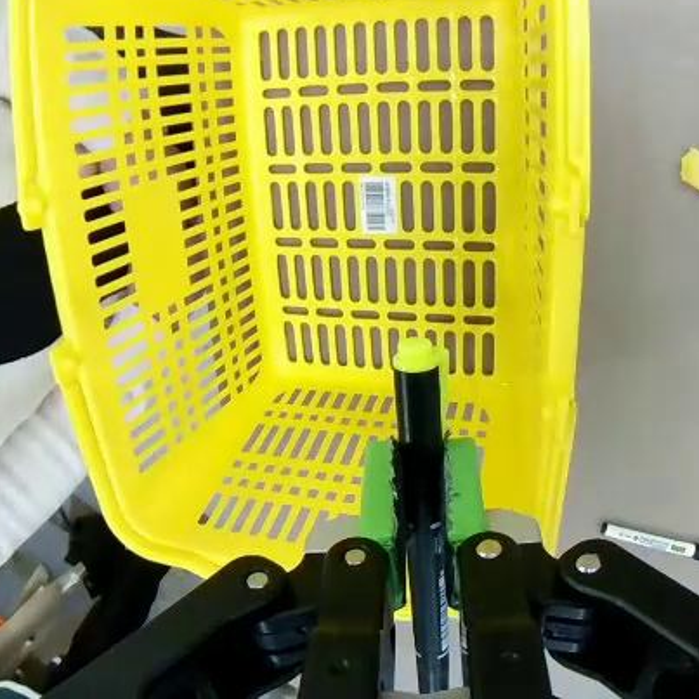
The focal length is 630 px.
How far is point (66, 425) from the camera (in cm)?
44.1
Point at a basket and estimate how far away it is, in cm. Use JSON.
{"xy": [300, 84], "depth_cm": 40.9}
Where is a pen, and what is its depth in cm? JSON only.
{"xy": [654, 542], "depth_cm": 46.8}
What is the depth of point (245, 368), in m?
0.451
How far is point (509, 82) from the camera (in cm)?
37.8
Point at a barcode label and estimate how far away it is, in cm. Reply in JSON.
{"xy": [377, 191], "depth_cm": 42.1}
